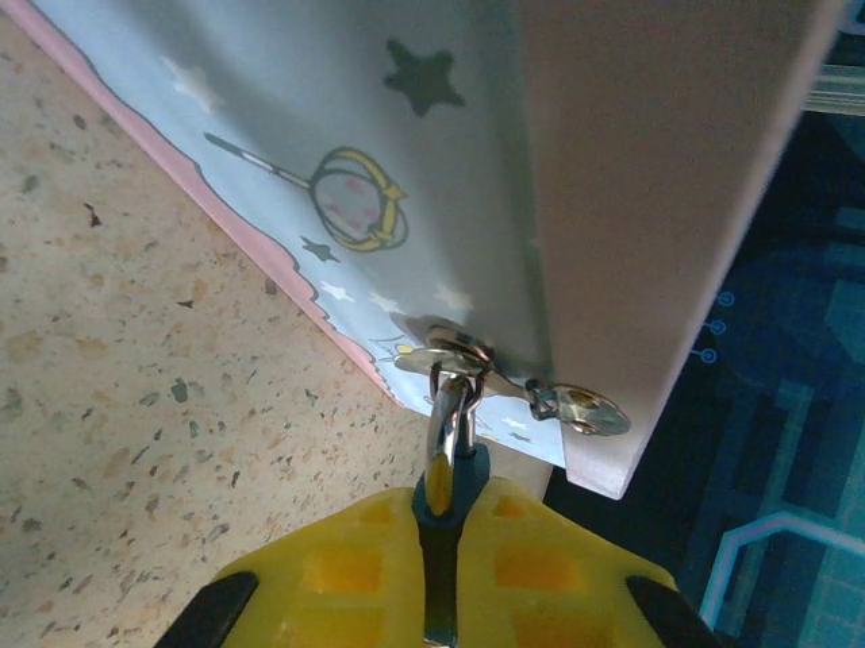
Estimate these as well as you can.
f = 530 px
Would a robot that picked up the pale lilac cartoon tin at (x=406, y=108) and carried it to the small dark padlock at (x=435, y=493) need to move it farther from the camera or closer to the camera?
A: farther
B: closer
A
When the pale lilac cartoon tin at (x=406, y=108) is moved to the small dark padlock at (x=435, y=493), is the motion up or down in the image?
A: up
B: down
B
